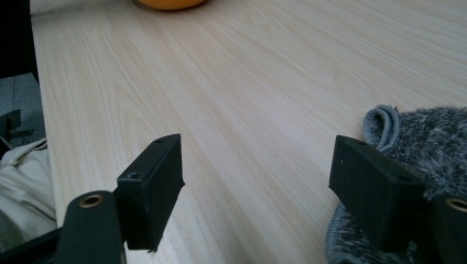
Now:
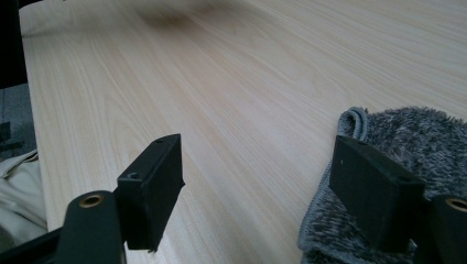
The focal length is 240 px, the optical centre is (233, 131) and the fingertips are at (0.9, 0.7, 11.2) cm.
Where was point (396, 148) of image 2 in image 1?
[431, 152]
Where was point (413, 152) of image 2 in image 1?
[454, 157]
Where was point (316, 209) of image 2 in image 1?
[343, 215]
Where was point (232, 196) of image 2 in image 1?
[249, 196]
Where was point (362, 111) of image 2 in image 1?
[392, 110]
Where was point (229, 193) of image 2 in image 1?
[245, 192]
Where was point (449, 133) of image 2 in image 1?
out of view
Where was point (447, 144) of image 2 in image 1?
out of view
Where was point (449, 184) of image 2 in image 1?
out of view
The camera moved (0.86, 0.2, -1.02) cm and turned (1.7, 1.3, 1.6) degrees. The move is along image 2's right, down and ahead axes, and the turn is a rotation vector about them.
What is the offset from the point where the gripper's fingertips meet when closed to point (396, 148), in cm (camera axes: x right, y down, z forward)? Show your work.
In image 1: (431, 152)
Lens distortion: small
With the camera's turn undone = (431, 152) rotated by (-1.7, -1.3, -1.6) degrees = (423, 153)
Shift in x = 423 - 396 = 27 px
Pixels from centre = 423 - 233 = 190 px
Depth = (focal length * move right - pixels from centre * move ahead) / shift = (240 * 0.86 - 190 * (-1.02)) / 27 = (206.4 - (-193.8)) / 27 = 400.2 / 27 = 14.8 cm
Right of the camera ≈ 10.2 cm
Down from the camera ≈ 1.1 cm
Offset = (right, down, depth) - fingertips = (10.2, 1.1, 14.8) - (0.9, 0.7, 11.2) = (9.3, 0.4, 3.6) cm
Between the fingers? no
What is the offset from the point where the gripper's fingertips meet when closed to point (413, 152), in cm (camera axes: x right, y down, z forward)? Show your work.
In image 1: (454, 157)
Lens distortion: small
With the camera's turn undone = (454, 157) rotated by (-1.7, -1.3, -1.6) degrees = (446, 158)
Shift in x = 446 - 413 = 33 px
Pixels from centre = 446 - 233 = 213 px
Depth = (focal length * move right - pixels from centre * move ahead) / shift = (240 * 0.86 - 213 * (-1.02)) / 33 = (206.4 - (-217.26)) / 33 = 423.66 / 33 = 12.8 cm
Right of the camera = (x - centre x) * depth / focal length = (413 - 233) * 12.8 / 240 = 9.6 cm
Down from the camera = (y - centre y) * depth / focal length = (152 - 131) * 12.8 / 240 = 1.1 cm
Offset = (right, down, depth) - fingertips = (9.6, 1.1, 12.8) - (0.9, 0.7, 11.2) = (8.7, 0.4, 1.6) cm
Between the fingers? no
